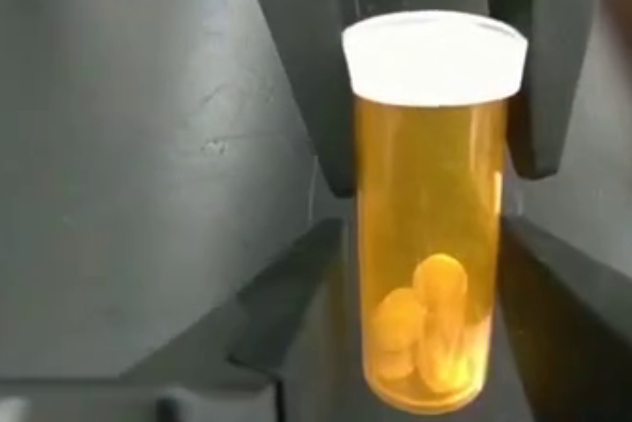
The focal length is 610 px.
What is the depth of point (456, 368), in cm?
9.6
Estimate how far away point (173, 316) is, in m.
0.228
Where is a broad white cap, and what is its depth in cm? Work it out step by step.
Pixel: (426, 57)
Edges: (347, 59), (524, 59)
Span in the image = 524 − 347 = 177 px
True span ≈ 2.4 cm
Distance from the camera = focal length × true span ÷ span in the image = 610 × 2.4 ÷ 177 = 8.3 cm
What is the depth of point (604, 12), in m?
0.390
